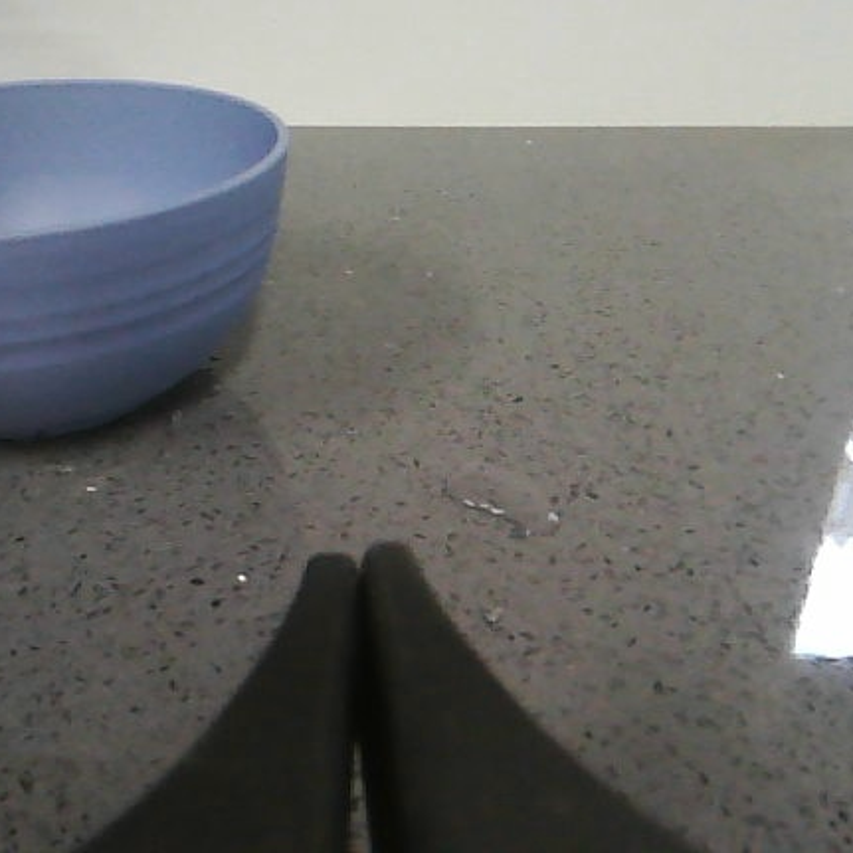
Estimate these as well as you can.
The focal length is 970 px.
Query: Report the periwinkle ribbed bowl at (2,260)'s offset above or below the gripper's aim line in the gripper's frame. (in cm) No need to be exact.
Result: To line the gripper up with the periwinkle ribbed bowl in its own frame, it must move 2 centimetres up.
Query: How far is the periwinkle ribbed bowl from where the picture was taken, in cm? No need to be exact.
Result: Measured from the camera, the periwinkle ribbed bowl is 20 centimetres away.
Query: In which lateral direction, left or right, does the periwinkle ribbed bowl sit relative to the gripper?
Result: To grasp the periwinkle ribbed bowl, the jaws have to slide left.
